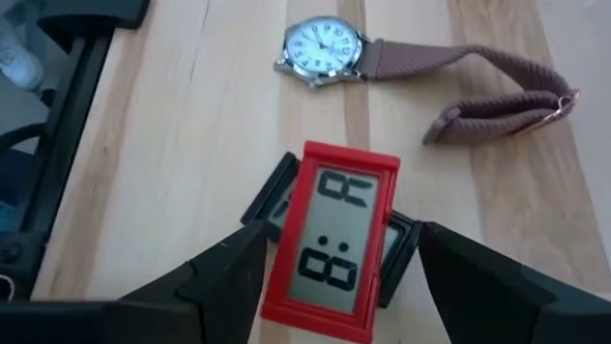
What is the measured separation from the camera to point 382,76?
6.32 inches

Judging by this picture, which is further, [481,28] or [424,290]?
[481,28]

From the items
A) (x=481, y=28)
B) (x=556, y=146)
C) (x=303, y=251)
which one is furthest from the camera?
(x=481, y=28)

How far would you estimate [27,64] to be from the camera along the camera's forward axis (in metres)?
0.189

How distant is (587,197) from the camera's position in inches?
5.34

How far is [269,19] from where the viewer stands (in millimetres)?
187

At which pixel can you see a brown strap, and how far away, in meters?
(528, 73), 0.137 meters

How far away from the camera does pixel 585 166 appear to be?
0.141 metres

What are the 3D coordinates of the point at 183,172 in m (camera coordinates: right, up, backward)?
(-0.056, 0.000, -0.157)

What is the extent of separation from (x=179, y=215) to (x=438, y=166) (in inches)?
4.59

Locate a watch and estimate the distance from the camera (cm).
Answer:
[322, 47], 16.8 cm

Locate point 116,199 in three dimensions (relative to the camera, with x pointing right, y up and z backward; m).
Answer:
(-0.087, -0.013, -0.155)

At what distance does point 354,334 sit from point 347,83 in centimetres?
11.5

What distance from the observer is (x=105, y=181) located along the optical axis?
0.521ft

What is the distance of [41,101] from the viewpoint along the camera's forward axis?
181 mm

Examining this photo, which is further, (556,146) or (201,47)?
(201,47)

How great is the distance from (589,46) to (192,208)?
20.7 centimetres

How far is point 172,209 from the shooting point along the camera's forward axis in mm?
150

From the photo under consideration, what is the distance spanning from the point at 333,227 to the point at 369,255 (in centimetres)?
1.5
